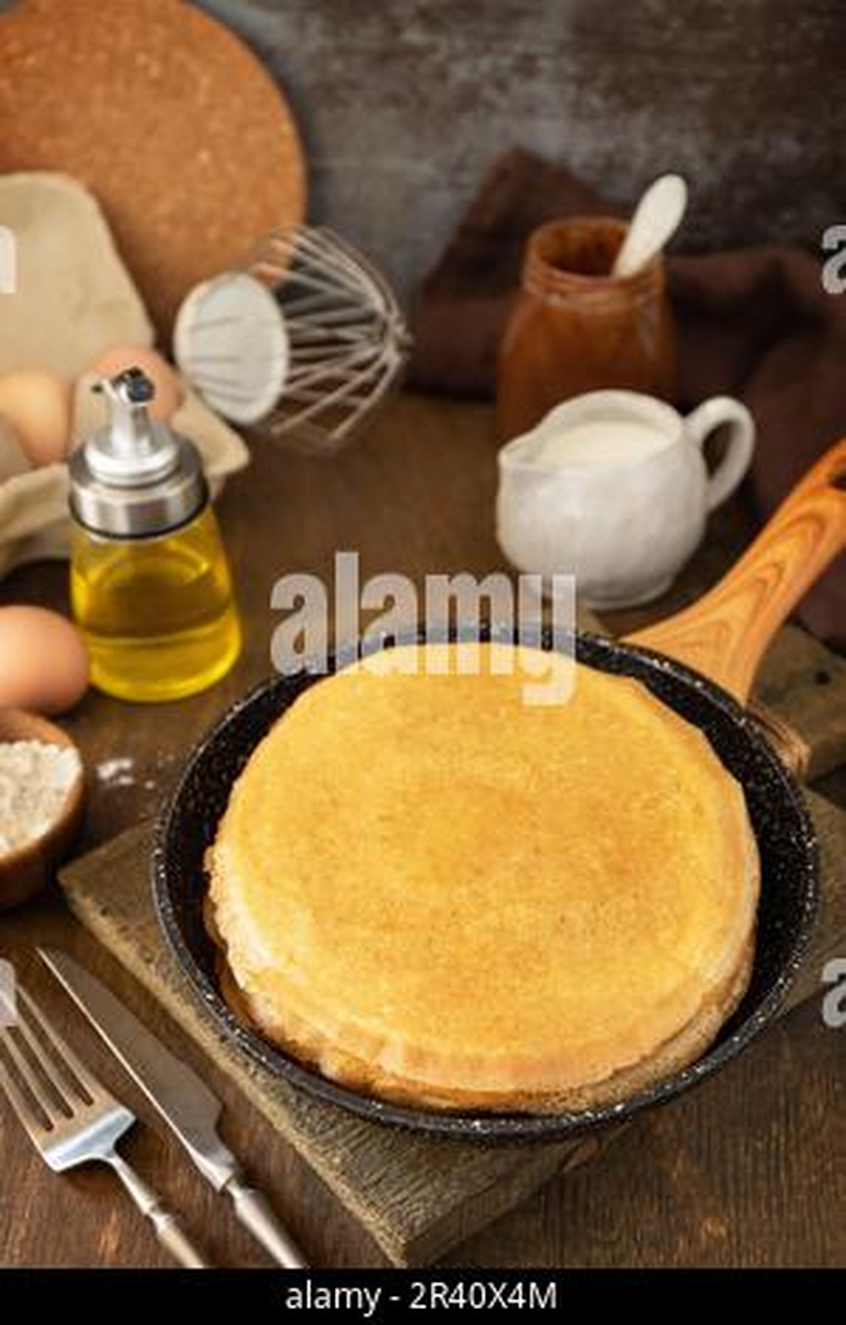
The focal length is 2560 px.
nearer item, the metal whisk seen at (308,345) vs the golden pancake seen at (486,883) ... the golden pancake
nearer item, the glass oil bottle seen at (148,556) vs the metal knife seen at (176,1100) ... the metal knife
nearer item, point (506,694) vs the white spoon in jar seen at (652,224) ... point (506,694)
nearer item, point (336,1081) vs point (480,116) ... point (336,1081)
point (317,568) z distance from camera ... 1.14 m
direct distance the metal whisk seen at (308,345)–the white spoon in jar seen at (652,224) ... 0.22 m
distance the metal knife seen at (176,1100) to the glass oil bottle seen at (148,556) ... 0.25 m
